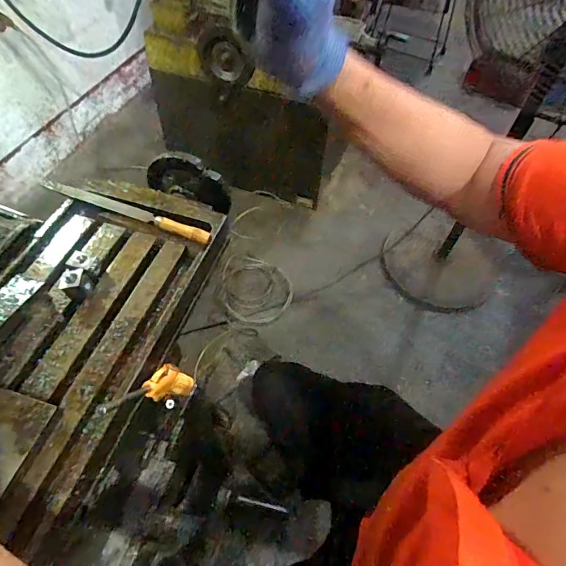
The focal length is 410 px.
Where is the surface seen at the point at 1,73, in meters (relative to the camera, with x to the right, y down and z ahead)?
(-1.085, -0.808, 1.579)

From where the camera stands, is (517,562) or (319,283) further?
(319,283)

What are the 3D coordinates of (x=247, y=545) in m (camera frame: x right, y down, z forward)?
(-0.050, 0.367, 0.574)

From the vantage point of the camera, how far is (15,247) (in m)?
0.551

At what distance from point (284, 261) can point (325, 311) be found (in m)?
0.259

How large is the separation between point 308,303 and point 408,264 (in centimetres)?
45.2

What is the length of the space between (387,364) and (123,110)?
75.60 inches

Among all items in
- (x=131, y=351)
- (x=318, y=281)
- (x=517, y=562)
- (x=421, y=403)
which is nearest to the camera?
(x=517, y=562)

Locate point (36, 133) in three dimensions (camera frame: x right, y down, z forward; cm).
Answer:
(-107.3, -64.9, 178.3)

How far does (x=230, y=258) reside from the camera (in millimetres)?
1592

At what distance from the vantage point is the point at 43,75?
1768 mm

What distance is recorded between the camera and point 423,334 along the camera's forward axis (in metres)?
1.555

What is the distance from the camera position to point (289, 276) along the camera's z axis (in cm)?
163.8

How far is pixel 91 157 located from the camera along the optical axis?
1818mm

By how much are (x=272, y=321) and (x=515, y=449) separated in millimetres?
1293

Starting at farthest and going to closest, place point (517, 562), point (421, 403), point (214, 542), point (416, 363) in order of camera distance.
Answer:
1. point (416, 363)
2. point (421, 403)
3. point (214, 542)
4. point (517, 562)

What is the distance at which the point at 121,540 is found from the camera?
1.710ft

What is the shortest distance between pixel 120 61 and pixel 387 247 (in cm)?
172.9

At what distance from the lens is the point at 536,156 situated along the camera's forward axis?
0.317 metres

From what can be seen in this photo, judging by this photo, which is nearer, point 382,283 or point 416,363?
point 416,363

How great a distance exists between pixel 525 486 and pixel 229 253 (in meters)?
1.444

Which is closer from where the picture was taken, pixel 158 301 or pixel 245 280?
pixel 158 301

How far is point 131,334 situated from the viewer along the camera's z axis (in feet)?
1.626
